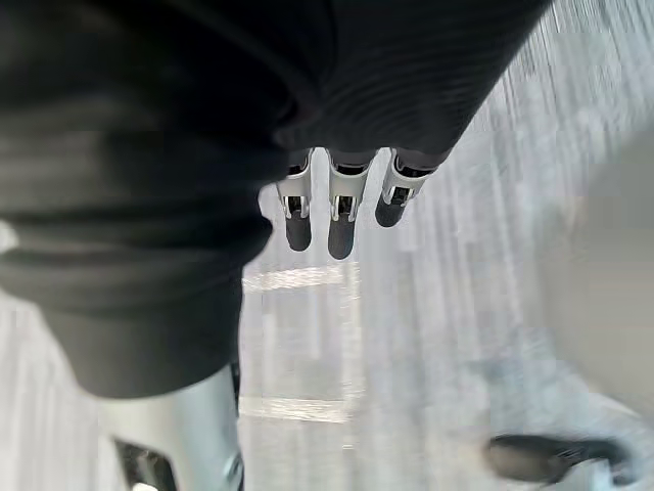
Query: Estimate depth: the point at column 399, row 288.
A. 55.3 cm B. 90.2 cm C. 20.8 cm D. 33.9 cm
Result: A
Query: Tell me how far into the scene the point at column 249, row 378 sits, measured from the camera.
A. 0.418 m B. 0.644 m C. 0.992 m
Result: B
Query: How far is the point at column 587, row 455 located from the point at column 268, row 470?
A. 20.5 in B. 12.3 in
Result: A
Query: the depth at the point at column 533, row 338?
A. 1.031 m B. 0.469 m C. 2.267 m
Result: B
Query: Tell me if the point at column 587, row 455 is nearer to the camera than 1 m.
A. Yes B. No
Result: A
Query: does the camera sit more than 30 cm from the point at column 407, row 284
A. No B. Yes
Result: B
